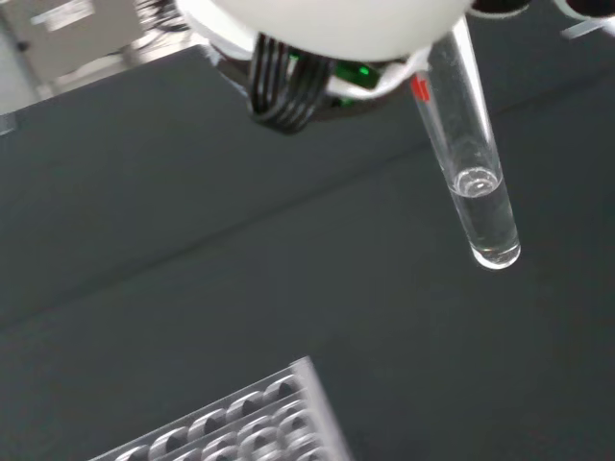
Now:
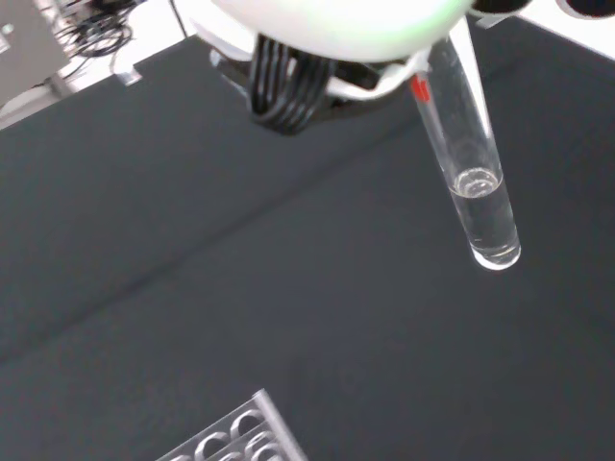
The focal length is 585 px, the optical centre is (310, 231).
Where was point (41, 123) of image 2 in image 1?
[118, 84]
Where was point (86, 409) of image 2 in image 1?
[128, 356]
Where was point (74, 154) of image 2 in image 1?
[146, 117]
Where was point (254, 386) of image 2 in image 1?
[290, 355]
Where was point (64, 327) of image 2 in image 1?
[118, 278]
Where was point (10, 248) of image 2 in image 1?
[75, 197]
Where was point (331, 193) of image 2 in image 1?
[388, 186]
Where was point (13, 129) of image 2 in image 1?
[92, 86]
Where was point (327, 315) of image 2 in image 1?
[369, 303]
